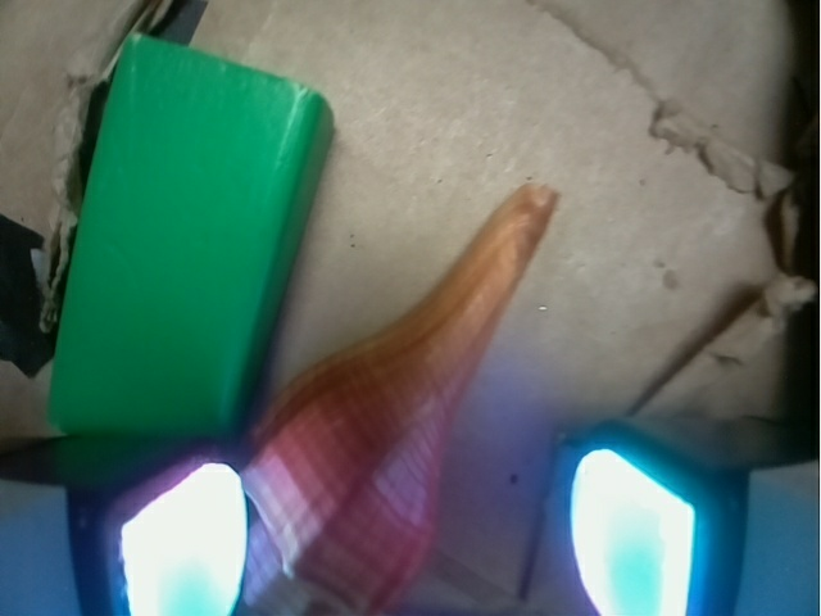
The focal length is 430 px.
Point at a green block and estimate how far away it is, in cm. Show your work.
Pixel: (209, 157)
Edge pixels: (78, 227), (286, 283)
Size in the image = √((286 - 78)² + (283 - 227)²) = 215 px
Actual size ≈ 3.3 cm
Distance from the camera = focal length · actual size / size in the image = 430 · 3.3 / 215 = 6.6 cm
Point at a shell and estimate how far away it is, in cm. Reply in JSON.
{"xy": [340, 480], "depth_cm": 6.9}
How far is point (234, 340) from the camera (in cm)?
6.4
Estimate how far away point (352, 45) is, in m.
0.067
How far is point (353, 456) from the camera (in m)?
0.069
